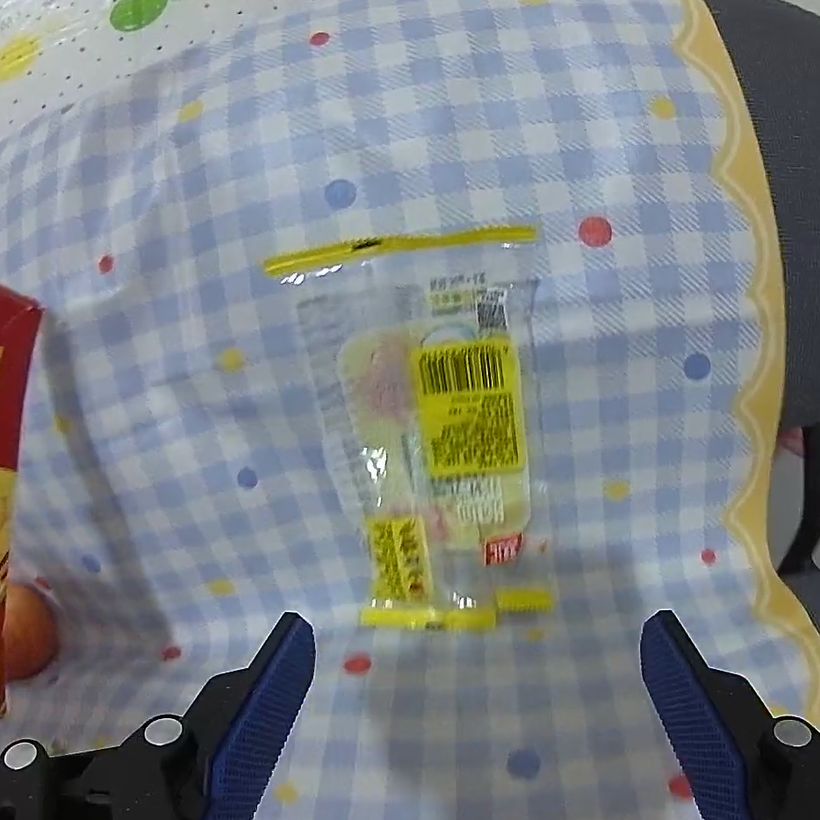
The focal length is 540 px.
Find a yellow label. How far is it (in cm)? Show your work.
Position in the image: (466, 382)
Edges: (420, 416), (521, 401)
Size in pixels = sqrt((521 - 420)**2 + (416 - 401)**2) = 102 px
Physical size ~ 4.9 cm
Distance = focal length * physical size / size in pixels = 540 * 4.9 / 102 = 25.9 cm
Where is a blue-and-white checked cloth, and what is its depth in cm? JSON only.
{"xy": [471, 798], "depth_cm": 20.3}
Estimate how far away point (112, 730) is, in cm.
23.2
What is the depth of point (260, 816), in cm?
19.1
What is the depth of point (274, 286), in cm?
22.8
